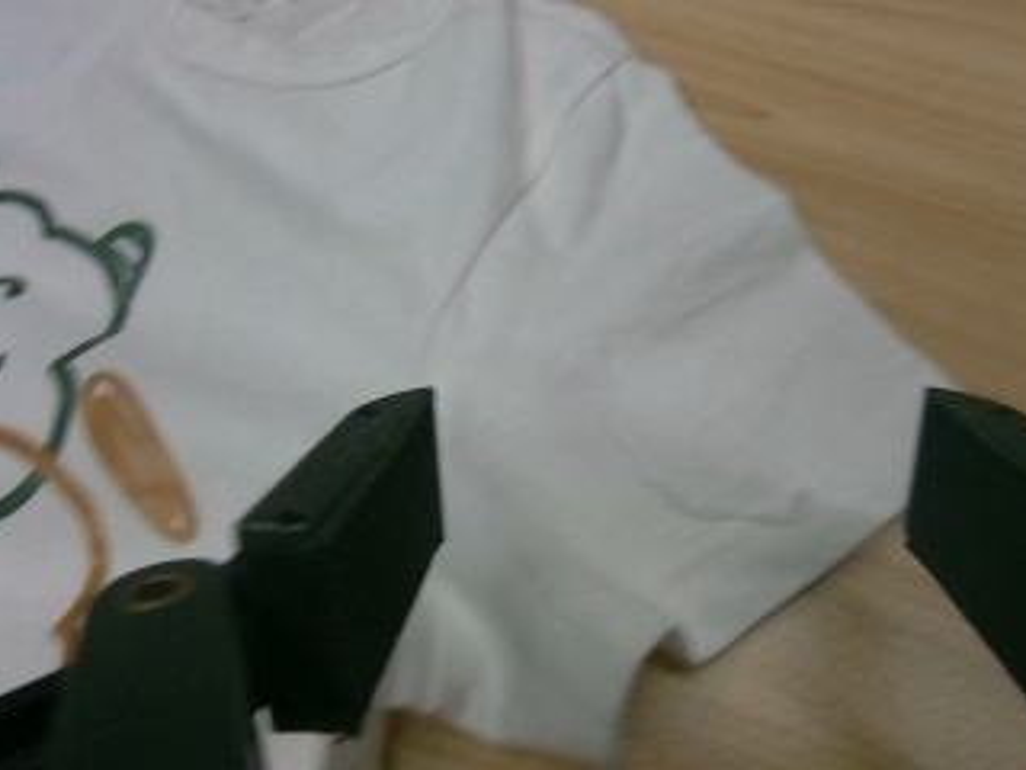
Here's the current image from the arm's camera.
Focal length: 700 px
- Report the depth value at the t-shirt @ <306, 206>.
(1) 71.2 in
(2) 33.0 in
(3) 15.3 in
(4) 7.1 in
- 4
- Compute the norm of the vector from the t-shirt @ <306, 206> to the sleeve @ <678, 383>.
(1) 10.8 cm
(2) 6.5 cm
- 1
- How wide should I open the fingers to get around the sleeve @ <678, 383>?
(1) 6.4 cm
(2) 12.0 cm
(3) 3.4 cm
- 2
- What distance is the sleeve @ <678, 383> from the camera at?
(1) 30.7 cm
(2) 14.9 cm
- 2
